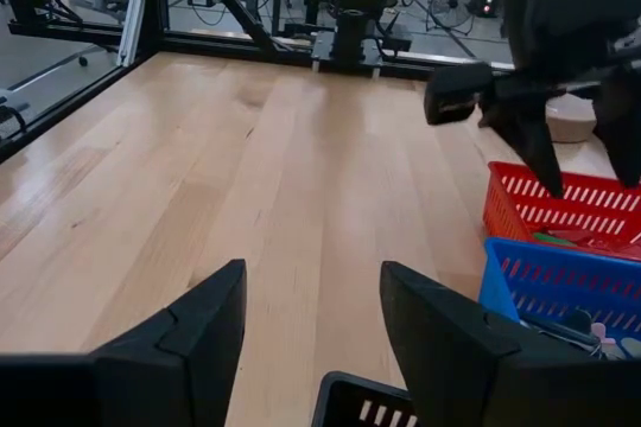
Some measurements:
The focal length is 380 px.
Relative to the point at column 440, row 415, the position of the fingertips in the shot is higher.
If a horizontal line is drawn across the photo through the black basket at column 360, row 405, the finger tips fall above it.
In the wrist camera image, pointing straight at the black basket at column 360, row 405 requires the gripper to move down.
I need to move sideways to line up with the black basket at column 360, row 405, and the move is 1 inch to the right.
